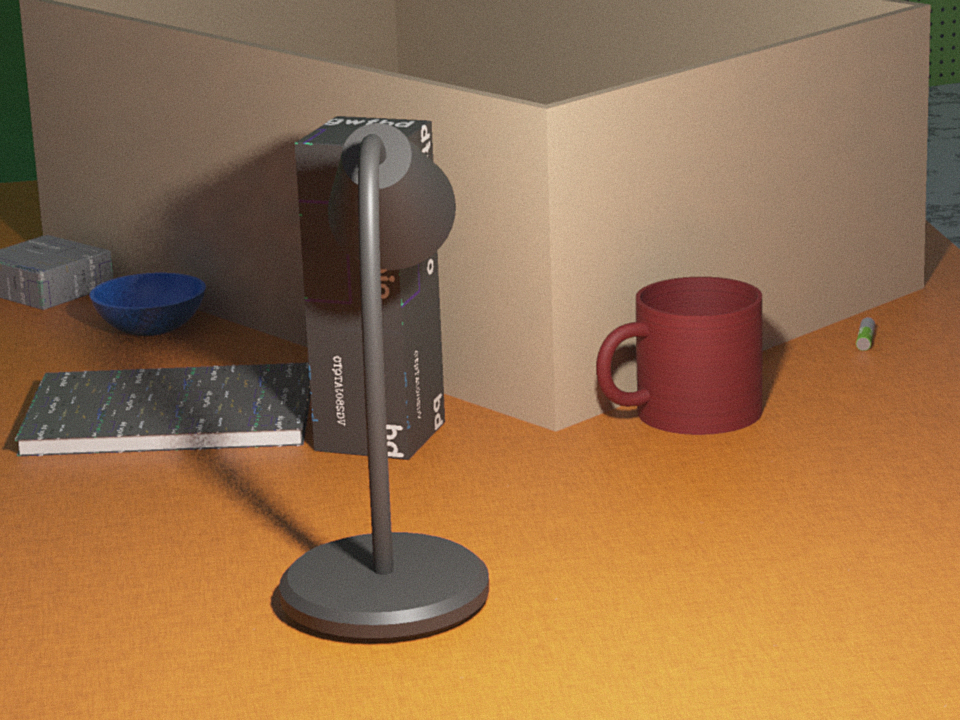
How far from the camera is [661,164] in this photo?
166.8 cm

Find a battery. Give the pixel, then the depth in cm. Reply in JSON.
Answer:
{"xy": [865, 334], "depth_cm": 178.2}

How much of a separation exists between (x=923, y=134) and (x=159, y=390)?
0.604 metres

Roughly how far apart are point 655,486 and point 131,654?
1.209ft

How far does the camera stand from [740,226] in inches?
68.52

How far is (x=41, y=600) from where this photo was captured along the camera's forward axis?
4.703 ft

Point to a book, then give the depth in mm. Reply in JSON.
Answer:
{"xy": [167, 410], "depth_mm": 1685}

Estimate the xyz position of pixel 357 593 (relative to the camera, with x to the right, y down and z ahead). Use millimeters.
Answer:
(-68, 130, 1384)

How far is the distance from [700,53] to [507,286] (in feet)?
1.427

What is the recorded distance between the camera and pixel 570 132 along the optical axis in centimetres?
160.1

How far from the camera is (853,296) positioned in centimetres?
185.0

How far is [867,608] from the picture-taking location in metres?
1.383

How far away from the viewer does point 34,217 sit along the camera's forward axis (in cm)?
218.7

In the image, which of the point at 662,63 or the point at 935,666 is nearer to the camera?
the point at 935,666

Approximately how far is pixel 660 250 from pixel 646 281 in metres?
0.023

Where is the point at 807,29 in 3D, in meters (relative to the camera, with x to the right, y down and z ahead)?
(0.252, -0.255, 1.917)

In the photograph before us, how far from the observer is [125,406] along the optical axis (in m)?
1.695

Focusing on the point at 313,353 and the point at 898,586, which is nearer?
the point at 898,586
